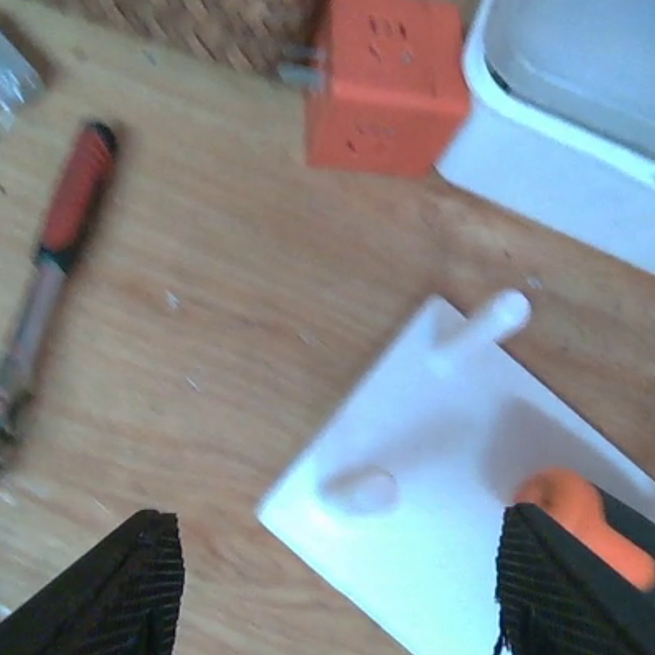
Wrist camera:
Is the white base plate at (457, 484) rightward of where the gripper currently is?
Yep

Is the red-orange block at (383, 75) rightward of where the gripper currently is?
Yep

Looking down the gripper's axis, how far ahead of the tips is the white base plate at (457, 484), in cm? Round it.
Roughly 13cm

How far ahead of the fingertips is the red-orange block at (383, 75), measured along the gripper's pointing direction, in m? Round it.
Roughly 0.20m

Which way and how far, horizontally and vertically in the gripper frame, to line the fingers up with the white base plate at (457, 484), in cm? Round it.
5cm right, 10cm down

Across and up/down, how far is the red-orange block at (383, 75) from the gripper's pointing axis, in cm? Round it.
1cm right, 4cm up

